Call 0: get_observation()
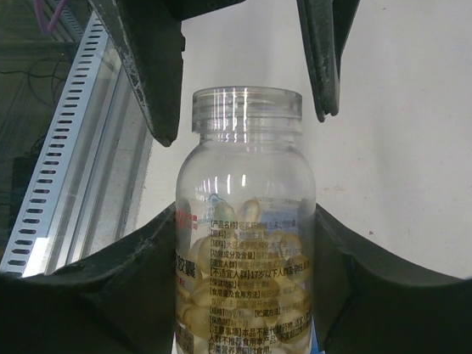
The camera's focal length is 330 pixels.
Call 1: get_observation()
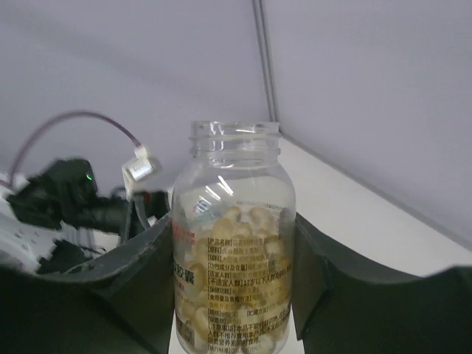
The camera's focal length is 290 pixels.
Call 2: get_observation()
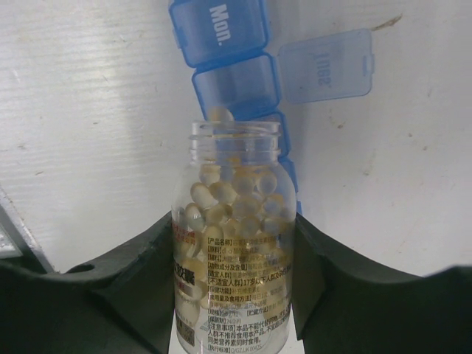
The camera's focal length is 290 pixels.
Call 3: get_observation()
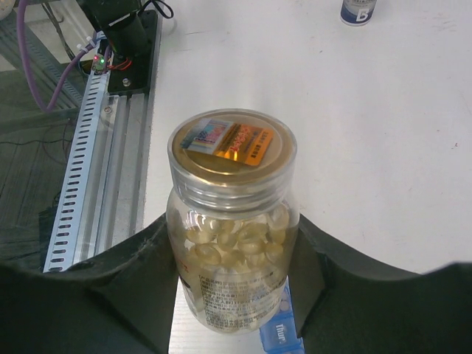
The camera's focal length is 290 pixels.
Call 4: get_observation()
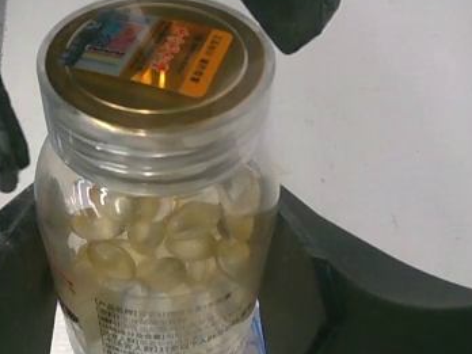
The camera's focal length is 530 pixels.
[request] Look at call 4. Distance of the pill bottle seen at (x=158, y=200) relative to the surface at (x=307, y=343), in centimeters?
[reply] roughly 3.6 cm
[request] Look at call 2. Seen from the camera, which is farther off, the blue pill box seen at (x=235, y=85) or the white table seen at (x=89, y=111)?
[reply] the white table
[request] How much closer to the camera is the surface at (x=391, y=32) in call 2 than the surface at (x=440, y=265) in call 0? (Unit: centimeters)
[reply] 15.0 cm
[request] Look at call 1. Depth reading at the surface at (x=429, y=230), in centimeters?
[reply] roughly 62.1 cm
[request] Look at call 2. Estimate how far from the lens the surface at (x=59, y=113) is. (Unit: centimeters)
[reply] roughly 15.6 cm
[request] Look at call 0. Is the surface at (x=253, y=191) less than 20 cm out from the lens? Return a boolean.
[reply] true
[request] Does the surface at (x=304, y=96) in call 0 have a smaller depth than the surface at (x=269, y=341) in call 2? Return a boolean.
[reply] false
